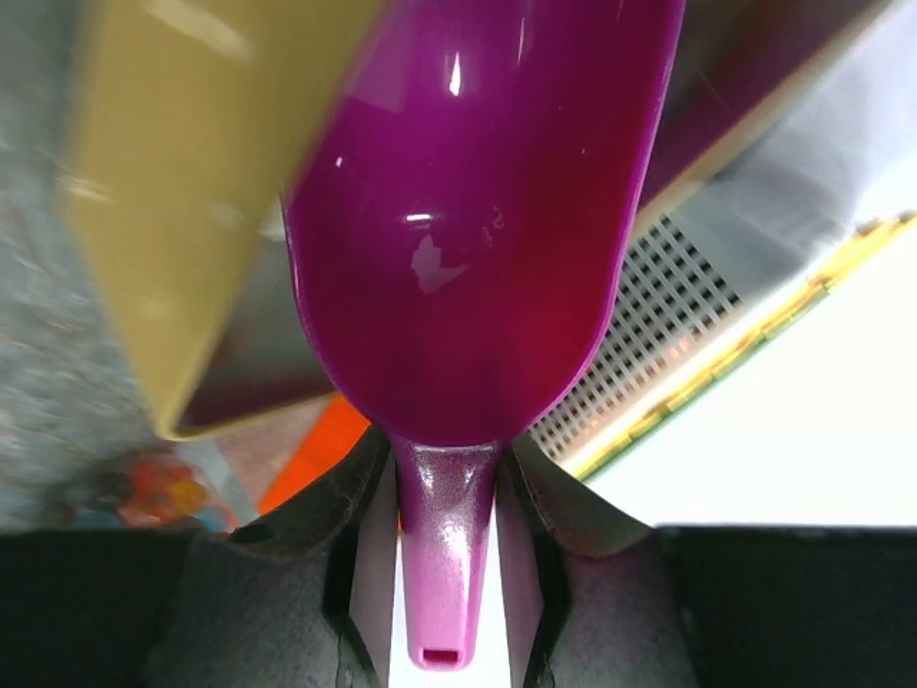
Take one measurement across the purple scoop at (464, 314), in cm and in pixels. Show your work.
Actual size ≈ 5.8 cm
Edges: (291, 271), (596, 348)
Apparent size = √((596 - 291)² + (348 - 271)²) = 315 px
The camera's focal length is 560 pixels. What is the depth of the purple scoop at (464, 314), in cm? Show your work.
Distance = focal length · actual size / apparent size = 560 · 5.8 / 315 = 10.3 cm
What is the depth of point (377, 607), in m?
0.089
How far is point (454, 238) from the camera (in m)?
0.104
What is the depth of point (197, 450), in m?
0.236
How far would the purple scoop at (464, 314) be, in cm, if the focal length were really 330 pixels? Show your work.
Distance = focal length · actual size / apparent size = 330 · 5.8 / 315 = 6.1 cm
